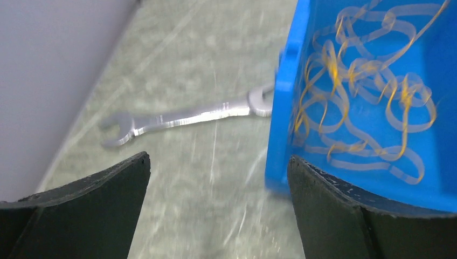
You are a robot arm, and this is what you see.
Are my fingertips within 40cm of the blue bin at column 429, row 59?
yes
